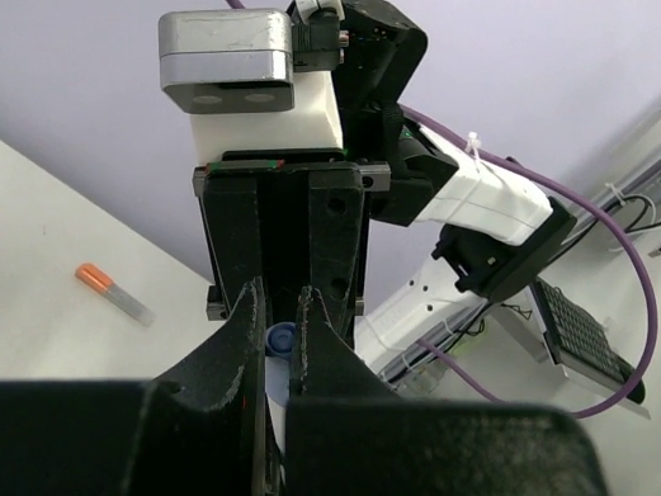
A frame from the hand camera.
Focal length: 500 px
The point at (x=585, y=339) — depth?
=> 836 mm
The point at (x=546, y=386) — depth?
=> 1152 mm
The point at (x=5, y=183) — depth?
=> 647 mm
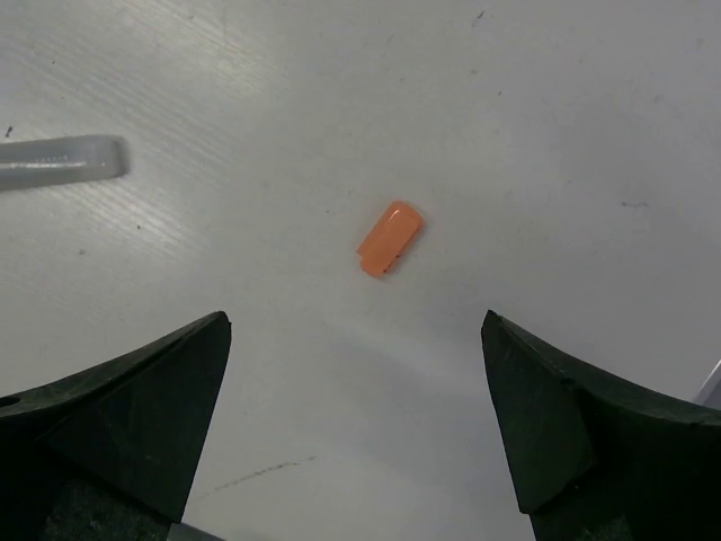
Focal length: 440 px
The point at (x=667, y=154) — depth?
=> 274 mm
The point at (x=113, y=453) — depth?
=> 85 mm
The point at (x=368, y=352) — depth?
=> 284 mm
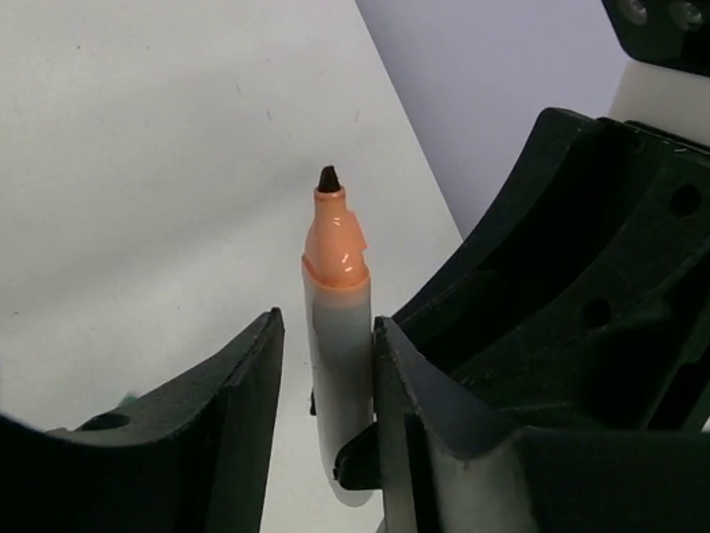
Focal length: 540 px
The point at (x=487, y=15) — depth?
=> 658 mm
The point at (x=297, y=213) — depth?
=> 497 mm
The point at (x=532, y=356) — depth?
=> 135 mm
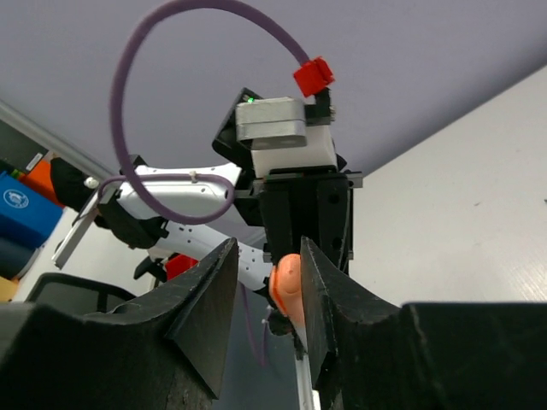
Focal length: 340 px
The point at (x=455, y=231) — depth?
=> 579 mm
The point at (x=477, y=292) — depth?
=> 500 mm
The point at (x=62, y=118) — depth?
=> 689 mm
